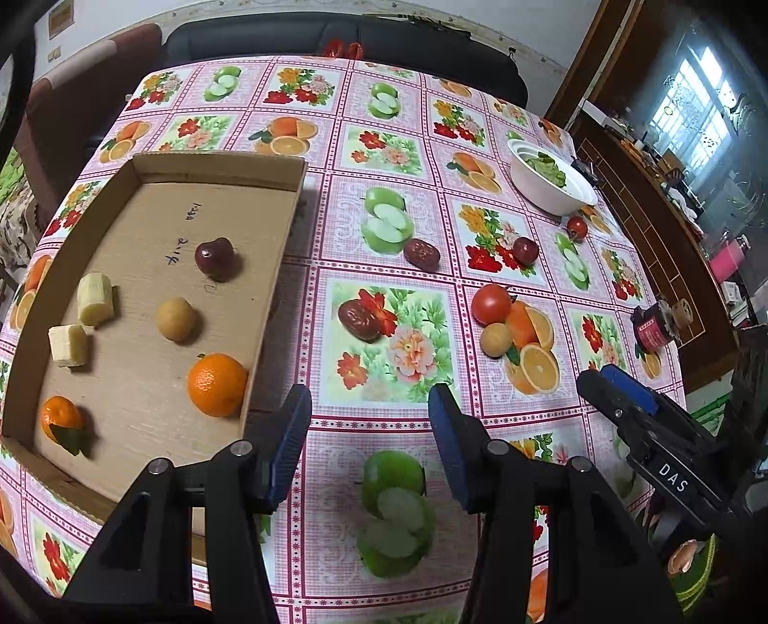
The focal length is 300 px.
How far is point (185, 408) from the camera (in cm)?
15.2
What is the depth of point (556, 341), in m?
0.24
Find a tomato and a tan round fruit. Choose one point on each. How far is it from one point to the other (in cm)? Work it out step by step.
Tomato: at (490, 303), depth ≈ 21.4 cm
Tan round fruit: at (175, 318), depth ≈ 15.7 cm
Gap in the image plane ≈ 21.5 cm
Depth gap = 21.4 - 15.7 = 5.7 cm
Straight-line distance = √(gap in the image plane² + depth gap²) = √(21.5² + 5.7²) = 22.2 cm
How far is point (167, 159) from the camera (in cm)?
21.5
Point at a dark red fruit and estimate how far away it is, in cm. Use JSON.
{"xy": [214, 256], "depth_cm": 18.4}
